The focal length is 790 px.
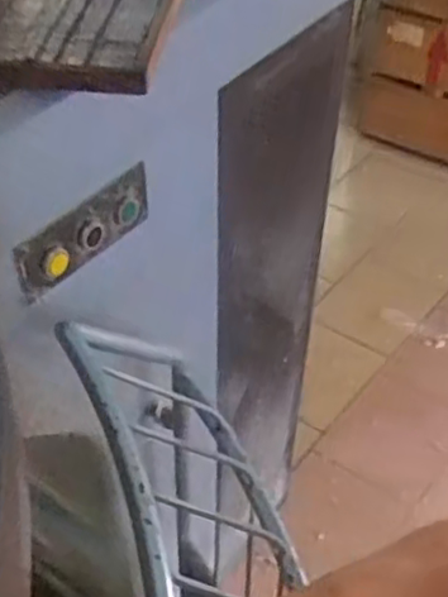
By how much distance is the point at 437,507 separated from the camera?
69.61 inches

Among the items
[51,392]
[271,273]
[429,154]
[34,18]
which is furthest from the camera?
[429,154]

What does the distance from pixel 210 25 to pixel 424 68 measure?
1.789m

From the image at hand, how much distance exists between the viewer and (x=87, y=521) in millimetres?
1169

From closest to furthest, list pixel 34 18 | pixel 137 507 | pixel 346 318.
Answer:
1. pixel 137 507
2. pixel 34 18
3. pixel 346 318

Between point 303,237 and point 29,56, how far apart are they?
0.624 m

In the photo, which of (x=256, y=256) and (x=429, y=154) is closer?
(x=256, y=256)

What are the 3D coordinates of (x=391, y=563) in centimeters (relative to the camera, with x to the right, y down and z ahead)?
(6.6, 10.6, 31.6)

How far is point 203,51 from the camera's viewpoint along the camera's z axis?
0.846 m

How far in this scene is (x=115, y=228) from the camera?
0.748 meters

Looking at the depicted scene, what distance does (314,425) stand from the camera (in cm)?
187.8

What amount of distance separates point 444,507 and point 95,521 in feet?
3.021

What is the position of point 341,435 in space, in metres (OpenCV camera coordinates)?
(0.269, 0.322, 1.859)

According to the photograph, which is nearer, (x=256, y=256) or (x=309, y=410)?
(x=256, y=256)

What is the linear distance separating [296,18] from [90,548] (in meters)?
0.839

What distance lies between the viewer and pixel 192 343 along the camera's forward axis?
104.1 cm

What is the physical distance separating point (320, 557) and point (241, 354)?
0.643m

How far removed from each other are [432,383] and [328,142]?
111.4cm

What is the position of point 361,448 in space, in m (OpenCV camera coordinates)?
(0.312, 0.346, 1.835)

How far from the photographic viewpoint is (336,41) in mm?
946

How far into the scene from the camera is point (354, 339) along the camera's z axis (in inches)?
82.90

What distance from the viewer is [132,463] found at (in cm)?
58.2

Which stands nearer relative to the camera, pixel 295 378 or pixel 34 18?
pixel 34 18
